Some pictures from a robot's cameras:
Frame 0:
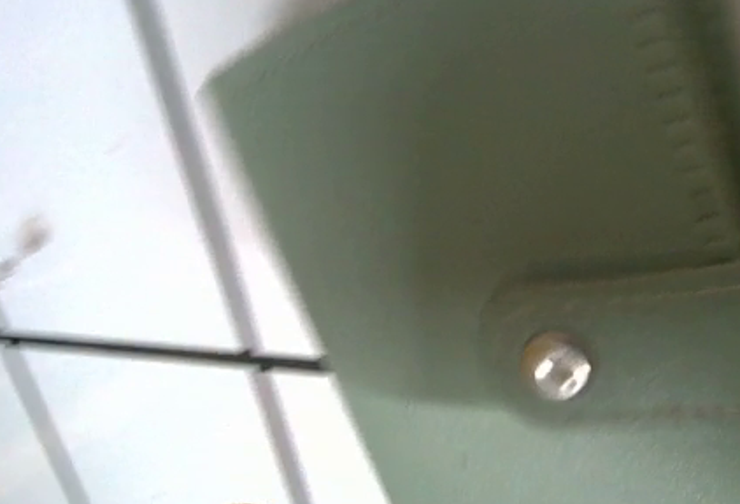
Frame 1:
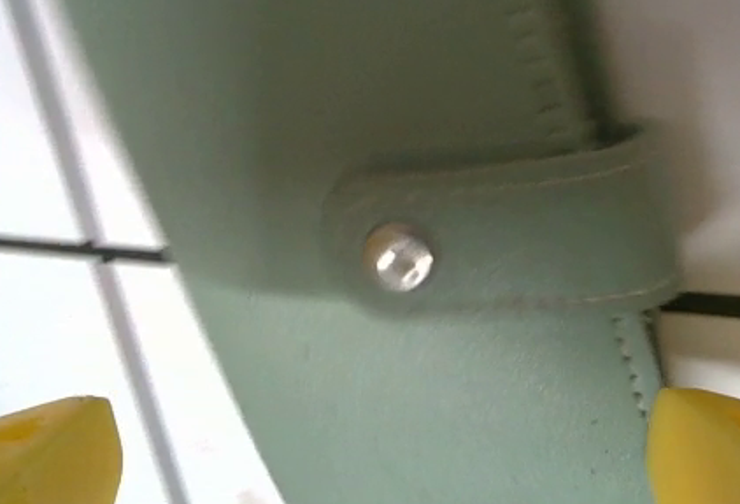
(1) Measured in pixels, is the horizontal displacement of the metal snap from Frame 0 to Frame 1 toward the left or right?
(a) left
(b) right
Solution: (a) left
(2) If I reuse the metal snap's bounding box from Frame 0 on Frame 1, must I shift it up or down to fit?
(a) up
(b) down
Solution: (a) up
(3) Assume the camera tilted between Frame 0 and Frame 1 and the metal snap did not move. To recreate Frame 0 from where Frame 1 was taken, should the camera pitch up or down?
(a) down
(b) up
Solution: (b) up
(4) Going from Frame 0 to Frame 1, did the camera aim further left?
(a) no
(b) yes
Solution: (a) no
